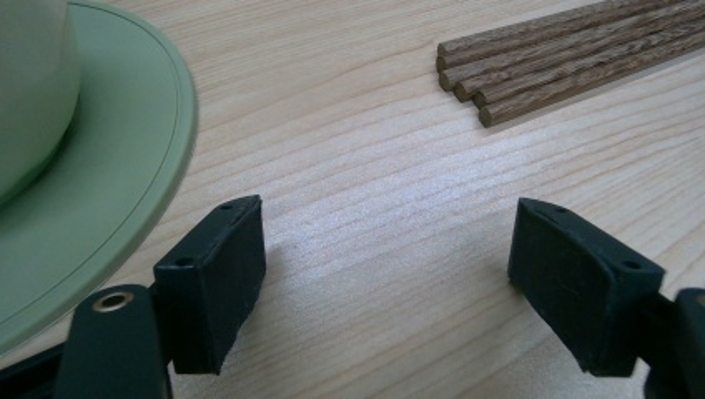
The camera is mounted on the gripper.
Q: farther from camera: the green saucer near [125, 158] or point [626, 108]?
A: Point [626, 108]
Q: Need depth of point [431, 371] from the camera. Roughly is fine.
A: Approx. 9 centimeters
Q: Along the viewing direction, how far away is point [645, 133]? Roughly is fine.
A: Approx. 13 centimeters
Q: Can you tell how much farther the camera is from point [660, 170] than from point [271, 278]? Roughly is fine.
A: Approx. 2 centimeters
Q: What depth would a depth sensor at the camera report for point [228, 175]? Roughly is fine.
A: Approx. 12 centimeters
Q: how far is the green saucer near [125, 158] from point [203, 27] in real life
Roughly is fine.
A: Approx. 8 centimeters
